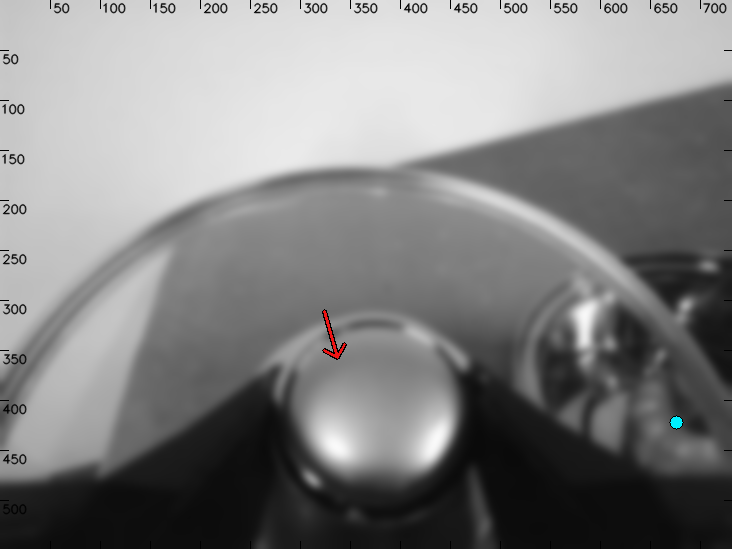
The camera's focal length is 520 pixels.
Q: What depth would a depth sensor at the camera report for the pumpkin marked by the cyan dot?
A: 35.0 cm
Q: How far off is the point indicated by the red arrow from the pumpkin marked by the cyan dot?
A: 33.2 cm
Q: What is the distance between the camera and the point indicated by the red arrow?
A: 10.6 cm
